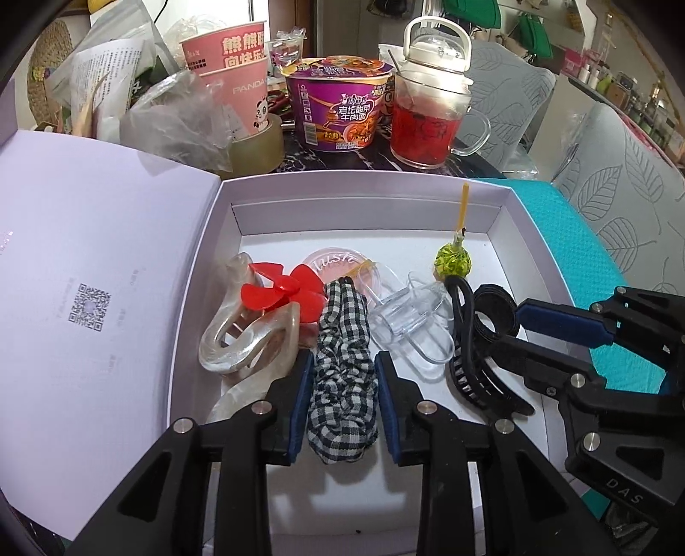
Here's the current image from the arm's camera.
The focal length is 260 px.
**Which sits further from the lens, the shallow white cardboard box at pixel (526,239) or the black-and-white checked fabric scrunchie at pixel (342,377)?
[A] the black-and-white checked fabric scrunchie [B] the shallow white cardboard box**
[B] the shallow white cardboard box

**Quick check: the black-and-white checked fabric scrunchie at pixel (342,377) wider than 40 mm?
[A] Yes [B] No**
[B] No

